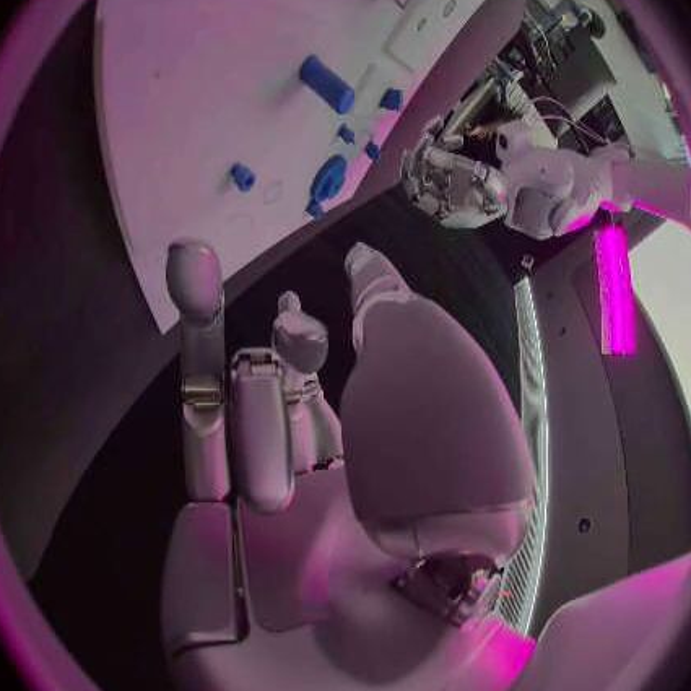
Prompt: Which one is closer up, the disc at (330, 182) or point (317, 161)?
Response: Point (317, 161)

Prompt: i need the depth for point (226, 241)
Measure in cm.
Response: 18.0 cm

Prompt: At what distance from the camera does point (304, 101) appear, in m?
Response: 0.121 m

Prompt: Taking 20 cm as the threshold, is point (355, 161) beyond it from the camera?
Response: Yes

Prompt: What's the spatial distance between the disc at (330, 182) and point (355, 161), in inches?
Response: 3.3 in

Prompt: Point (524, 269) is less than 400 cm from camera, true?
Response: Yes

